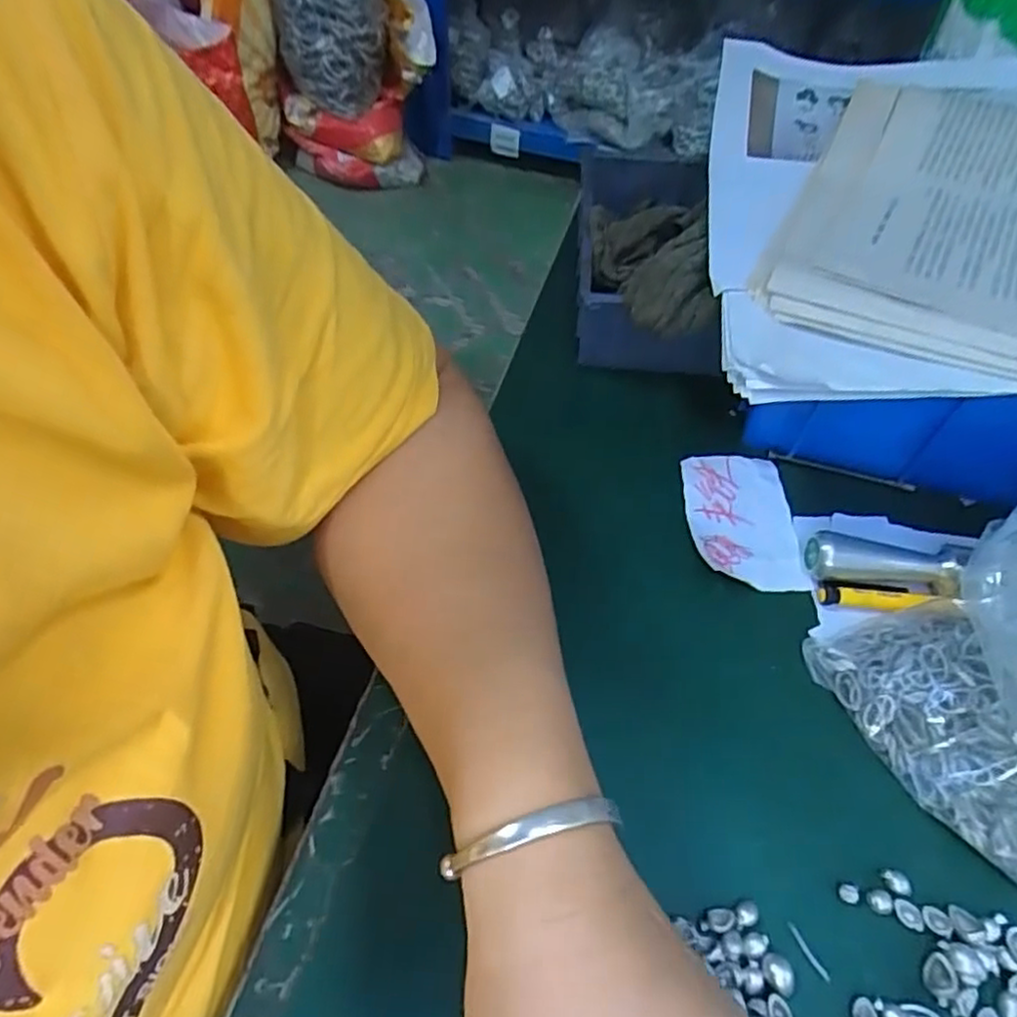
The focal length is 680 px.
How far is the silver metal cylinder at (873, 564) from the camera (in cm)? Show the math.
Endpoints: (804, 554), (961, 572)
Actual size: about 7.2 cm
Size in the image = sqrt((961 - 804)^2 + (572 - 554)^2) = 158 px
Depth = focal length * actual size / size in the image = 680 * 7.2 / 158 = 31.0 cm
